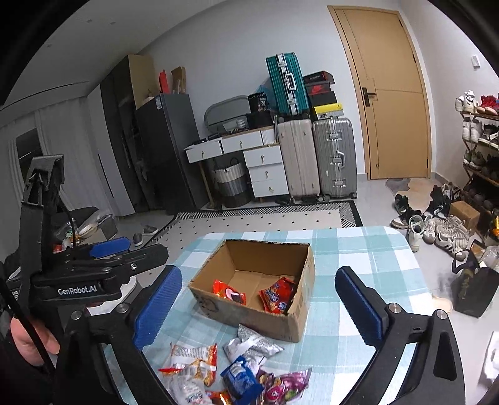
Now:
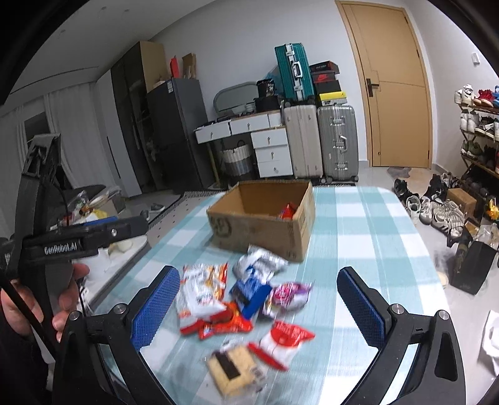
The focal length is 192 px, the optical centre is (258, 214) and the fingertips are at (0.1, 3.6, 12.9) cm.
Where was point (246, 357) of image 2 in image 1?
out of view
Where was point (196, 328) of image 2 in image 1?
out of view
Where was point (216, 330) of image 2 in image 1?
out of view
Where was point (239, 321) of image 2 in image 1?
out of view
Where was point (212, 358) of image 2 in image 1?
out of view
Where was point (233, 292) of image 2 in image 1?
[224, 381]
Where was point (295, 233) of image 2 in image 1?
[290, 325]
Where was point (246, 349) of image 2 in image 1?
out of view
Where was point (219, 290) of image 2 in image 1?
[210, 375]
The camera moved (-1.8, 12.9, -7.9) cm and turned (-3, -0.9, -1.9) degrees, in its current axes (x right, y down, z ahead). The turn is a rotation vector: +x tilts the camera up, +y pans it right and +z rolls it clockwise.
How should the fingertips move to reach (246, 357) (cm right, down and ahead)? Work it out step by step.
Same point in image 1: out of view, so can't triangulate
Depth ≈ 21.6 cm
Right of the camera ≈ -1.7 cm
Down from the camera ≈ 20.2 cm
From the fingertips = (right, down, depth) − fingertips = (-1.7, 20.2, 21.6) − (0.1, 3.6, 12.9) = (-1.8, 16.6, 8.7) cm
Between the fingers? no
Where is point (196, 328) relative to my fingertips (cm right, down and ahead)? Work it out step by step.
Same point in image 1: out of view, so can't triangulate
Depth ≈ 25.4 cm
Right of the camera ≈ -9.9 cm
Down from the camera ≈ 18.0 cm
From the fingertips = (right, down, depth) − fingertips = (-9.9, 18.0, 25.4) − (0.1, 3.6, 12.9) = (-10.0, 14.4, 12.5) cm
Between the fingers? no
